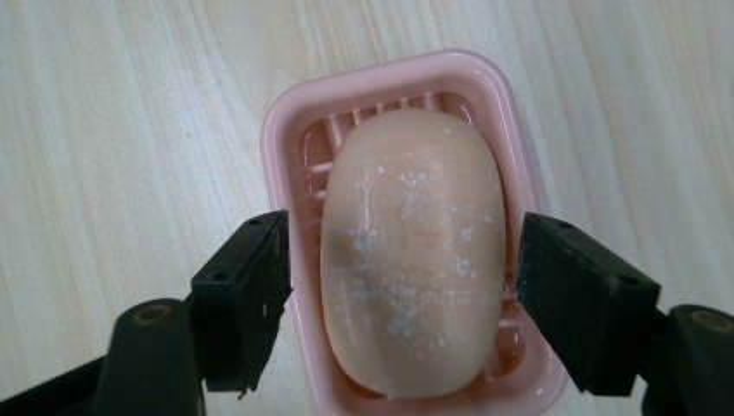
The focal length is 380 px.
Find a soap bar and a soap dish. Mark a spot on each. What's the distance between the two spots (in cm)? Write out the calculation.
Soap bar: pixel (414, 224), depth ≈ 11.1 cm
Soap dish: pixel (447, 82), depth ≈ 12.5 cm
Difference across the image ≈ 4.8 cm
Depth difference = 12.5 − 11.1 = 1.4 cm
Total distance = √(difference across the image² + depth difference²) = √(4.8² + 1.4²) = 5.0 cm
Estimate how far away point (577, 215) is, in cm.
15.2
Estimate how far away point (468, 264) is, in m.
0.111
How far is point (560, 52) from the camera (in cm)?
15.3
